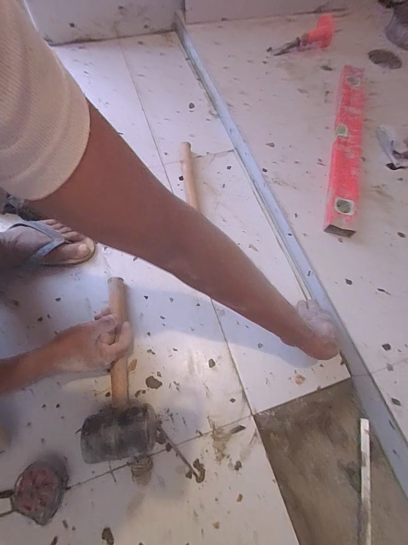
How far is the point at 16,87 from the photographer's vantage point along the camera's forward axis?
127mm

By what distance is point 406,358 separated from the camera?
17.68 inches

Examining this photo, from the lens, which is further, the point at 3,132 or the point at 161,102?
the point at 161,102

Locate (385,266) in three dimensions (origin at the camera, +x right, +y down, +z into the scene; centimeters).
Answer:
(35.8, -1.1, 52.2)

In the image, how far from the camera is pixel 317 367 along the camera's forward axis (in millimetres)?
491

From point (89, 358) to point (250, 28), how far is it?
1.068m

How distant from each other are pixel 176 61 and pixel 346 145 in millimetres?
625

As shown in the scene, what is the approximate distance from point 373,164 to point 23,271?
81.4cm

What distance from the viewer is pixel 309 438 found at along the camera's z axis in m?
0.459

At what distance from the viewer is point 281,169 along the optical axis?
24.38 inches

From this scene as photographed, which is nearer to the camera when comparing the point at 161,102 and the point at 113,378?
the point at 113,378

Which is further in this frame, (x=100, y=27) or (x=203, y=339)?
(x=100, y=27)

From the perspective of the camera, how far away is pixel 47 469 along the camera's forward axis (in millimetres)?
383

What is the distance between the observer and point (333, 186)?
0.582 metres

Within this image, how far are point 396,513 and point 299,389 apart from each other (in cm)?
22.4

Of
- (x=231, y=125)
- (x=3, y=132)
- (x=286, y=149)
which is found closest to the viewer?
(x=3, y=132)

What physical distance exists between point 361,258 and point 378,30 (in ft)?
2.883

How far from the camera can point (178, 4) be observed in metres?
0.865

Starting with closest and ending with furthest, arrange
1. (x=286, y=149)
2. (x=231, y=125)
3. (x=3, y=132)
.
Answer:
1. (x=3, y=132)
2. (x=286, y=149)
3. (x=231, y=125)

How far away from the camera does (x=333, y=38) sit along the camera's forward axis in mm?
817

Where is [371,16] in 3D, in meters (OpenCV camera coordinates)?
(0.575, -0.878, 0.906)

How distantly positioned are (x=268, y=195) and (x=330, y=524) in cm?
60.0

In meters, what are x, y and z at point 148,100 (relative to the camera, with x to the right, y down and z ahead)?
(-0.170, -0.524, 0.806)
